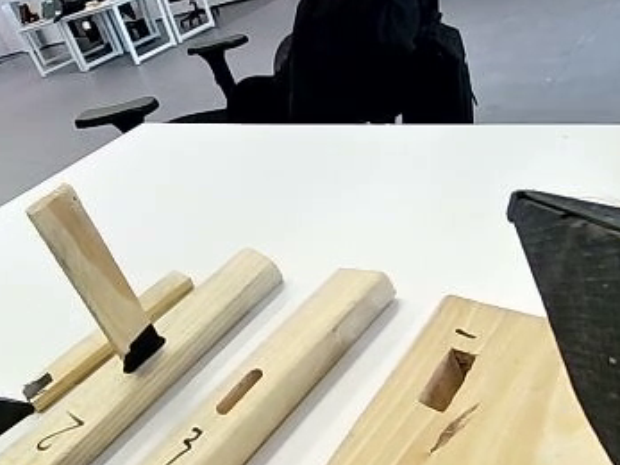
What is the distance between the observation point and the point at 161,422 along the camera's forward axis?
0.315 metres

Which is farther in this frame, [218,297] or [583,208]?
[218,297]

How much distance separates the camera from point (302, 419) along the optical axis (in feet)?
0.966

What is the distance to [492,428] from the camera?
0.237 m

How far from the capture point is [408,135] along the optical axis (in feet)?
1.788

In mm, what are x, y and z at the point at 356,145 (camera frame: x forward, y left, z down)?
(561, -47, -89)

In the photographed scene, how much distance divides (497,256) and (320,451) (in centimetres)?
16.7

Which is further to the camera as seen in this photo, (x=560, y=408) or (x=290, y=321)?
(x=290, y=321)

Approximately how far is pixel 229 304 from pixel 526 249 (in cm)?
29.1

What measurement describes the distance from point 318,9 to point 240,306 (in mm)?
995

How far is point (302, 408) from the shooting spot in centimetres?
30.0

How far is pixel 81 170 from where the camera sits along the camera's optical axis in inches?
29.99

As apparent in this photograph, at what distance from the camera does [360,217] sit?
1.458 feet

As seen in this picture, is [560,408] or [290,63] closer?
[560,408]

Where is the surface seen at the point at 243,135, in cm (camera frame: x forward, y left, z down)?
(68.4, 8.4, -12.5)

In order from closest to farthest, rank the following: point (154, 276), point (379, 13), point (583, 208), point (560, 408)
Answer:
point (583, 208) → point (560, 408) → point (154, 276) → point (379, 13)

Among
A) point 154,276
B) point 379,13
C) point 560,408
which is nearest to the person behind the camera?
point 560,408

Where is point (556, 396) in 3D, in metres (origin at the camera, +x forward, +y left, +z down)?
(0.242, -0.097, 0.064)

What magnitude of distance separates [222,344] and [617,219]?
0.310 m

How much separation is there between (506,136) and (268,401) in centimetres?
31.9

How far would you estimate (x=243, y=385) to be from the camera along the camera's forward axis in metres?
0.302

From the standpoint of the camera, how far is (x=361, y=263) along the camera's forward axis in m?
0.394
